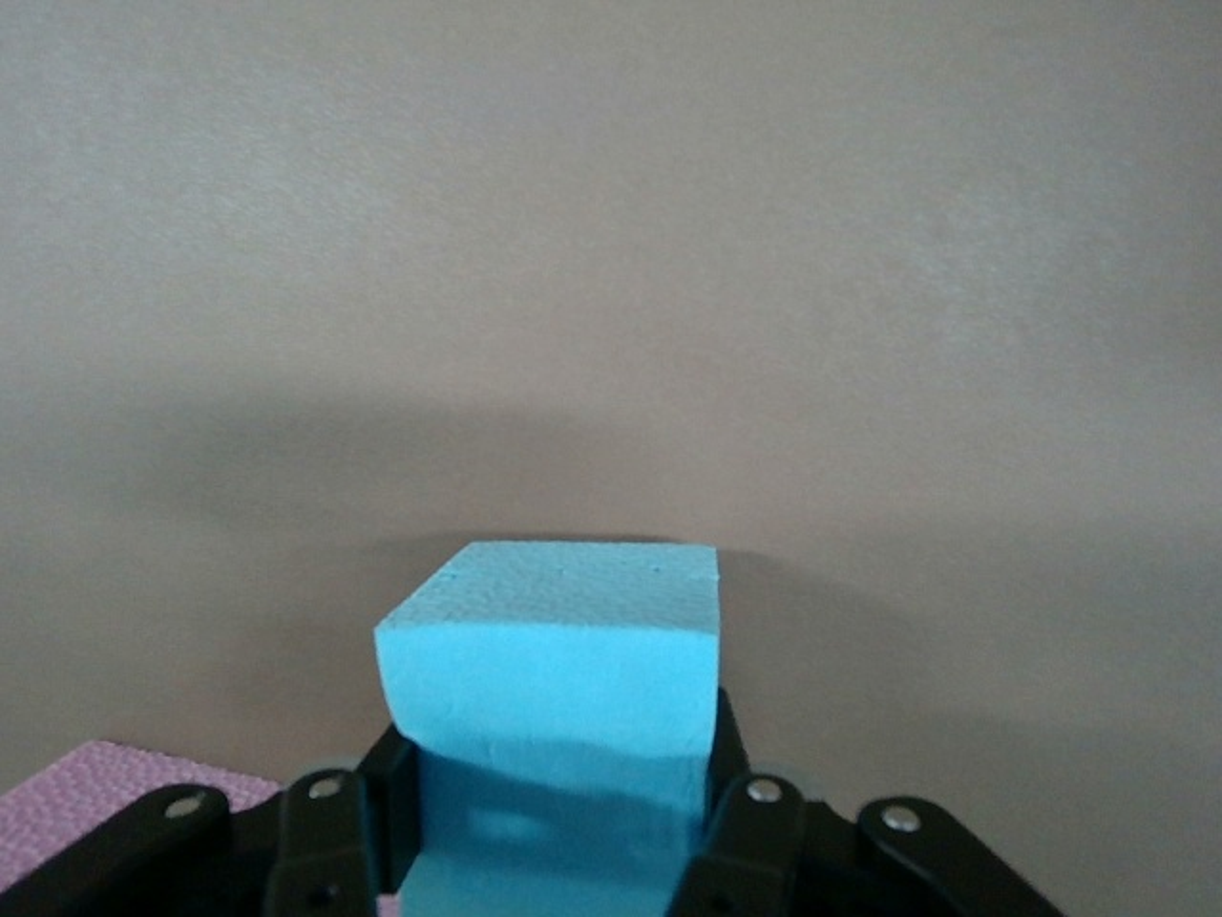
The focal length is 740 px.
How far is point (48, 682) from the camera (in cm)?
21.7
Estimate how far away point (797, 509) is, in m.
0.19
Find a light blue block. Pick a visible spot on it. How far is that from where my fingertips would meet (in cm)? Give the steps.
Where the fingertips would meet: at (570, 746), depth ≈ 16.4 cm
Light blue block: at (548, 667), depth ≈ 12.2 cm
Forward = object depth - fingertip depth = 12.2 - 16.4 = -4.2 cm
Right of the fingertips ≈ -0.1 cm
Down from the fingertips ≈ -2.9 cm
Total distance = √(forward² + right² + down²) = √((-4.2)² + (-0.1)² + (-2.9)²) = 5.1 cm
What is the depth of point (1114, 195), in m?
0.17
